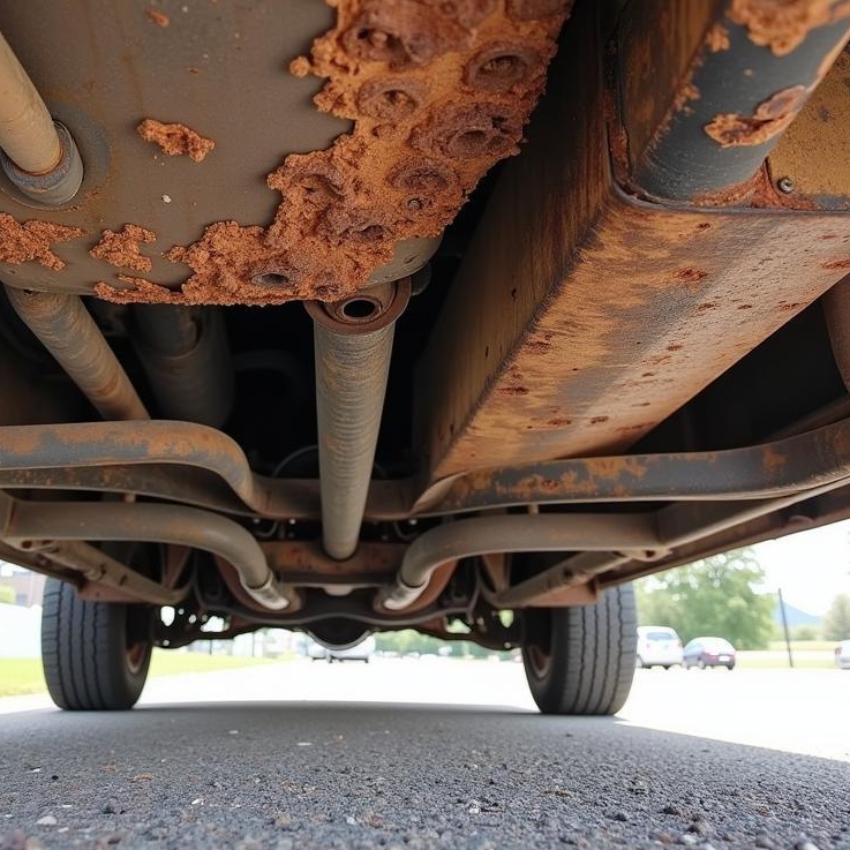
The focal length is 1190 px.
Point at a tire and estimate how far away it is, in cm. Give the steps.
Location: (585, 657)
Edges: (547, 712), (631, 586)
Size in the image = √((631 - 547)² + (712 - 586)²) = 151 px
True size ≈ 32.0 cm
Depth = focal length × true size / size in the image = 1190 × 32.0 / 151 = 252.2 cm
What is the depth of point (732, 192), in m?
0.93
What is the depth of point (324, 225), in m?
1.05
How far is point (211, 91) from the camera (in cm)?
93.3
